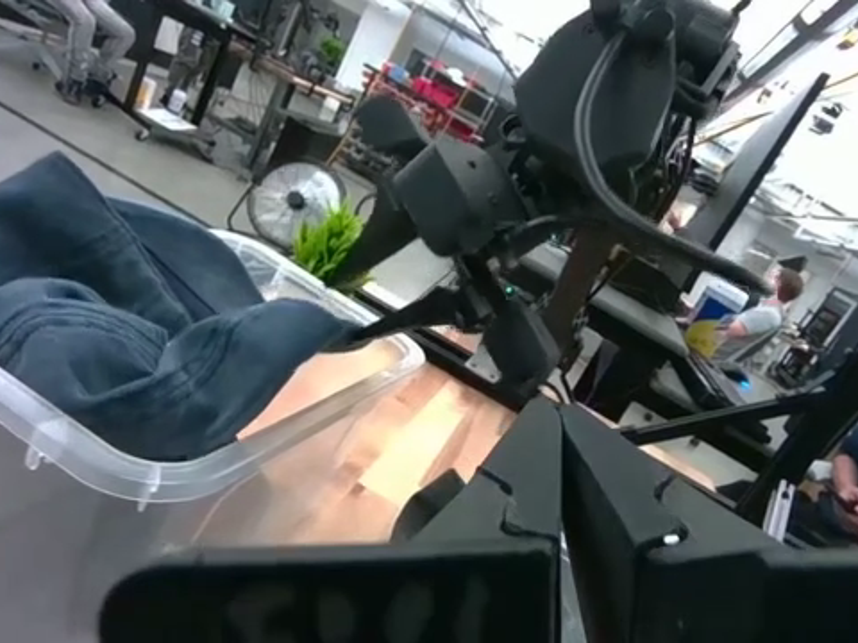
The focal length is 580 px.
Q: How far the fingers are from the bin seen at (59,509), in millimeters?
A: 232 millimetres
Q: Tell me the sideways offset of the blue denim hat relative to the end effector. (Unit: millimeters)
A: 149 millimetres left
Q: What's the along-axis gap between the gripper tips and the blue denim hat, in millimeters?
A: 117 millimetres
